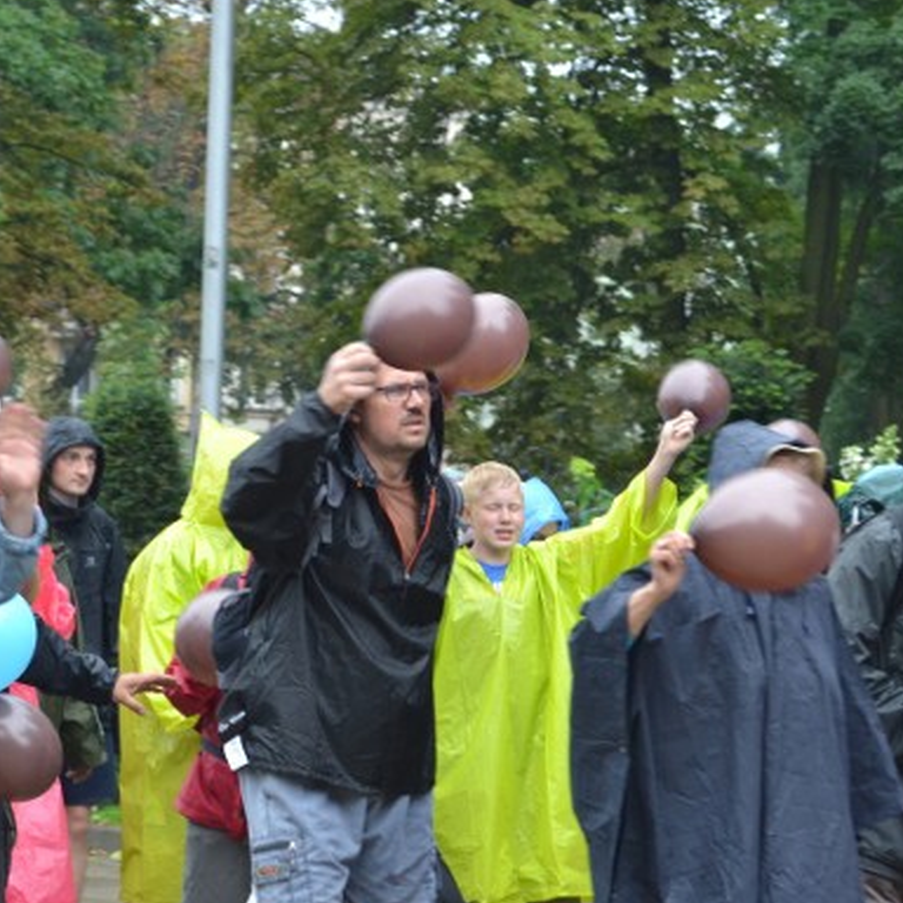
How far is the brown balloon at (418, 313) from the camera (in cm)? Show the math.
Endpoints: (361, 319), (475, 319)
Actual span ~ 24.9 cm
Span in the image = 475 - 361 = 114 px
Focal length ~ 2900 px
Distance from the camera = focal length * actual span / span in the image = 2900 * 24.9 / 114 = 633.4 cm
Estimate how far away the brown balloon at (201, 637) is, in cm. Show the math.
Endpoints: (219, 589), (203, 685)
Actual span ~ 25.7 cm
Span in the image = sqrt((219 - 203)**2 + (685 - 589)**2) = 97 px
Distance from the camera = focal length * actual span / span in the image = 2900 * 25.7 / 97 = 768.4 cm
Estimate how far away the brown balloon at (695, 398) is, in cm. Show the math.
Endpoints: (657, 396), (732, 396)
Actual span ~ 20.0 cm
Span in the image = 732 - 657 = 75 px
Distance from the camera = focal length * actual span / span in the image = 2900 * 20.0 / 75 = 773.3 cm
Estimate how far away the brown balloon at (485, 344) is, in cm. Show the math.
Endpoints: (502, 293), (454, 397)
Actual span ~ 27.4 cm
Span in the image = sqrt((502 - 454)**2 + (397 - 293)**2) = 115 px
Distance from the camera = focal length * actual span / span in the image = 2900 * 27.4 / 115 = 691.0 cm
